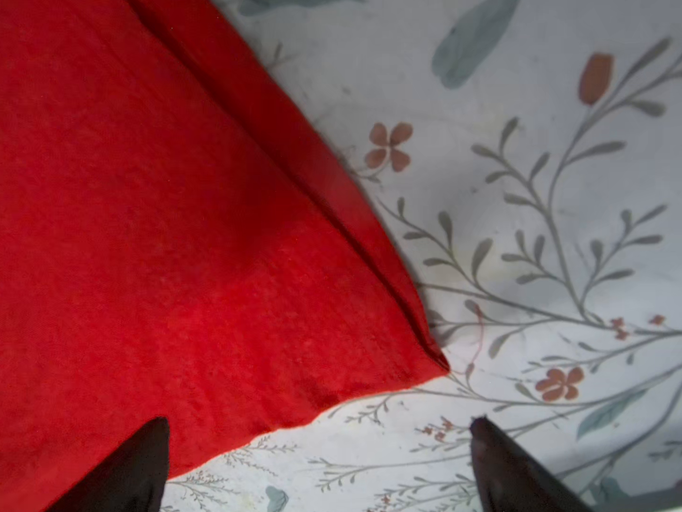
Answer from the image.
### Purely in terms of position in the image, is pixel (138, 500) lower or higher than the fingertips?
Pixel (138, 500) is lower in the image.

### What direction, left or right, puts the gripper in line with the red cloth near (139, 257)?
Left, as far as I can tell.

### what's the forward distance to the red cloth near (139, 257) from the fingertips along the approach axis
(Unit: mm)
About 52 millimeters along the axis.

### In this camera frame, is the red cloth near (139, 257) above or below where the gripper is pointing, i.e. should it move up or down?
I'd say up.

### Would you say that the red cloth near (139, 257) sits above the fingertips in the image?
Yes.

